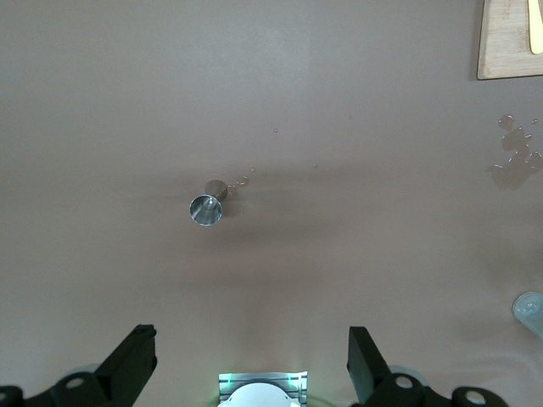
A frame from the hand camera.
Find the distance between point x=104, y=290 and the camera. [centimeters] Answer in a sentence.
Looking through the camera, point x=104, y=290 is about 65.1 centimeters away.
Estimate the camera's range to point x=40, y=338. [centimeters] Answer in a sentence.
Point x=40, y=338 sits 68.3 centimeters from the camera.
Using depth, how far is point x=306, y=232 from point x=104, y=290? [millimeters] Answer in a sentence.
The distance of point x=306, y=232 from point x=104, y=290 is about 417 millimeters.
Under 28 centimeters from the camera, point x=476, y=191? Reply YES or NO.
NO
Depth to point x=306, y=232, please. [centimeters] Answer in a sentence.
The distance from the camera to point x=306, y=232 is 62.2 centimeters.
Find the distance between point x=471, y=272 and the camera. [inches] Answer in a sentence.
Point x=471, y=272 sits 25.9 inches from the camera.
